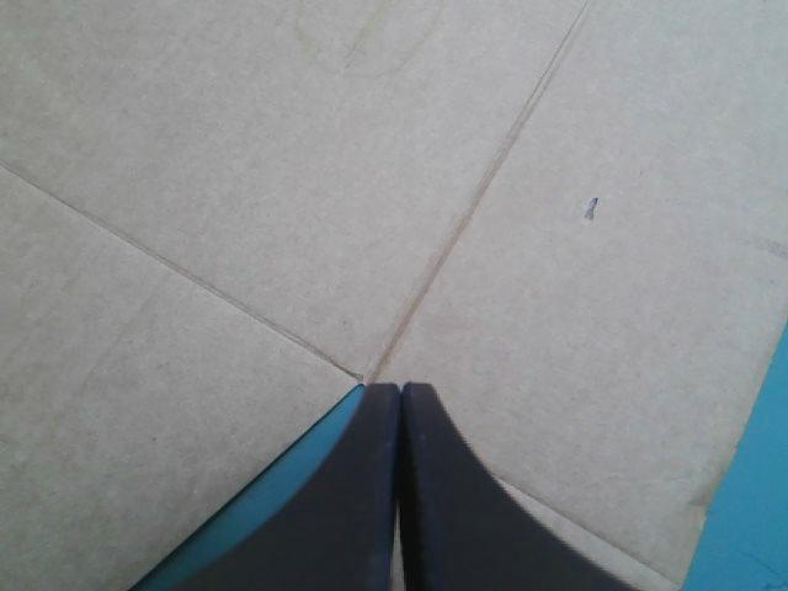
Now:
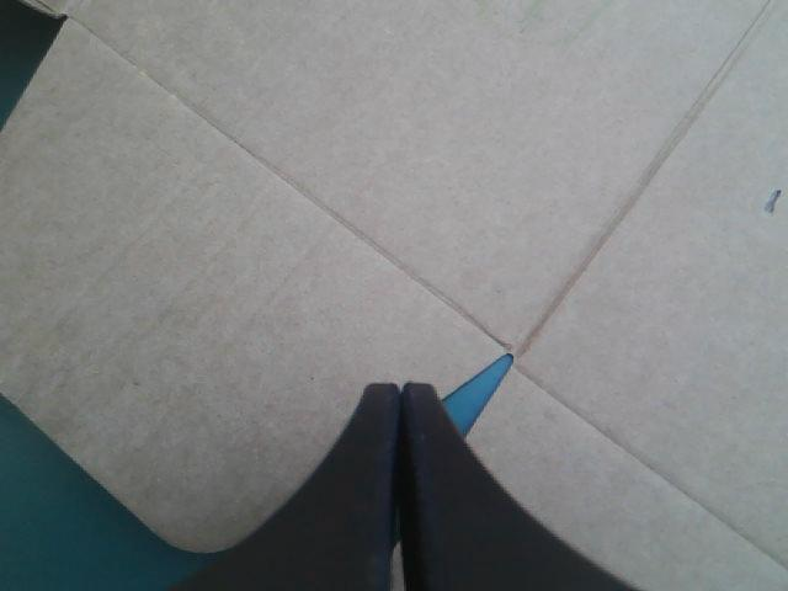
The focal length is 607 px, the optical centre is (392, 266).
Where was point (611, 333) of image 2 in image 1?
[455, 351]
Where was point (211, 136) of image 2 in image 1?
[28, 193]
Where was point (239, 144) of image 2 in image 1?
[60, 199]
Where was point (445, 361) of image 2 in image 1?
[295, 401]
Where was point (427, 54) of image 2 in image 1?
[256, 94]
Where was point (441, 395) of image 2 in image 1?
[293, 437]
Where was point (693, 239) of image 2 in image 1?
[523, 251]
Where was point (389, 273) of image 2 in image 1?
[231, 318]
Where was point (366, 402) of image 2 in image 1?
on the gripper
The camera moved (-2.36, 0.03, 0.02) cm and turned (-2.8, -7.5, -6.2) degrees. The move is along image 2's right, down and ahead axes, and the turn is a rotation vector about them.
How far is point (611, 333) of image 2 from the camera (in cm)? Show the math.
In image 1: (455, 351)
Lens distortion: small
With the camera's turn undone = (455, 351) rotated by (2.8, 7.5, 6.2) degrees = (528, 333)
Disparity in x = 528 - 611 = -83 px
Pixels from centre = 528 - 392 = 136 px
Depth = (focal length * move right - pixels from centre * move ahead) / disparity = (607 * (-2.36) - 136 * 0.02) / (-83) = (-1432.52 - 2.72) / (-83) = -1435.24 / (-83) = 17.3 cm
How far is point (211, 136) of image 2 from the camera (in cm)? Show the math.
In image 1: (28, 193)
Lens distortion: small
With the camera's turn undone = (28, 193) rotated by (2.8, 7.5, 6.2) degrees = (137, 136)
Disparity in x = 137 - 211 = -74 px
Pixels from centre = 137 - 392 = -255 px
Depth = (focal length * move right - pixels from centre * move ahead) / disparity = (607 * (-2.36) - (-255) * 0.02) / (-74) = (-1432.52 - (-5.1)) / (-74) = -1427.42 / (-74) = 19.3 cm
